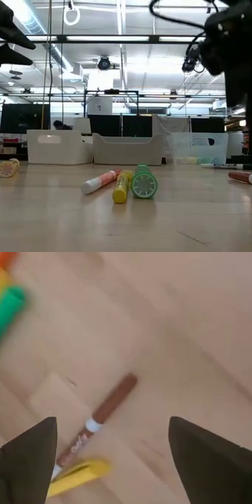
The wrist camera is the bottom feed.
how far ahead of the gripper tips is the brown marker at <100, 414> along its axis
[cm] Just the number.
7.6
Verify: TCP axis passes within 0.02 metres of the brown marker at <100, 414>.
no
